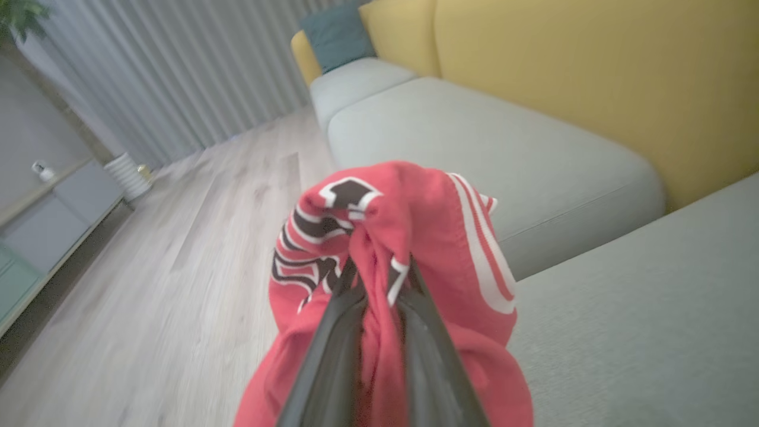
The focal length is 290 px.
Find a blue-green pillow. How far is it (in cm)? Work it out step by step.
Position in the image: (333, 27)
Endpoints: (311, 46), (364, 27)
Apparent size = √((364 − 311)² + (46 − 27)²) = 56 px
True size ≈ 43.4 cm
Distance = focal length × true size ÷ apparent size = 290 × 43.4 ÷ 56 = 224.8 cm
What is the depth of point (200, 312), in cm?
111.3
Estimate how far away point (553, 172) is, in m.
0.54
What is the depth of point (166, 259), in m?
1.53
